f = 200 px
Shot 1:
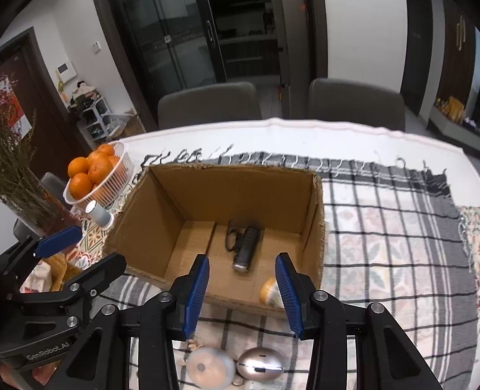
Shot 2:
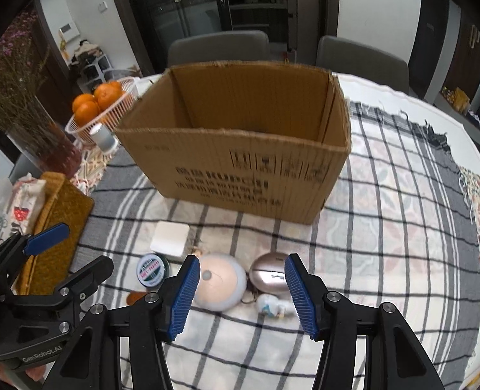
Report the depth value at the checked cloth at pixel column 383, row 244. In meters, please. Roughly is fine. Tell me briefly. Looks like 0.22 metres.
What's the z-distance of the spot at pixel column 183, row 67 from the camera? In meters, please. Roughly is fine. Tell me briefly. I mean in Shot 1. Estimated at 1.27 metres.
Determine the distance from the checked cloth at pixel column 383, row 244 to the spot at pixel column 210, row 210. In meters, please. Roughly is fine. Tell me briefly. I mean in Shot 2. About 0.26 metres.
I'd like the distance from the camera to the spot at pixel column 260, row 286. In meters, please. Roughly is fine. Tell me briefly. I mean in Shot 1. About 0.27 metres.
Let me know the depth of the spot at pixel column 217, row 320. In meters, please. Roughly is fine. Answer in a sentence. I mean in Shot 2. The spot at pixel column 217, row 320 sits about 0.20 metres away.
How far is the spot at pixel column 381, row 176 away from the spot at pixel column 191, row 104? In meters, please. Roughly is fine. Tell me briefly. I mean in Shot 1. Close to 0.60 metres.
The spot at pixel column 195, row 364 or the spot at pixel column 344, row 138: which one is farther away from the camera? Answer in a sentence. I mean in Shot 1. My answer is the spot at pixel column 344, row 138.
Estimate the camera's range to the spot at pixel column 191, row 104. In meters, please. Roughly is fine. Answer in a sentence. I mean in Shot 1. I'd say 0.61 metres.
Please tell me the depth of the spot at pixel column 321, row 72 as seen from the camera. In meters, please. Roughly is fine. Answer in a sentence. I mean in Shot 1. That's 1.05 metres.
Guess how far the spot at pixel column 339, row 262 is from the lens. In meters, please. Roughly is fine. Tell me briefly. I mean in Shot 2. Close to 0.22 metres.
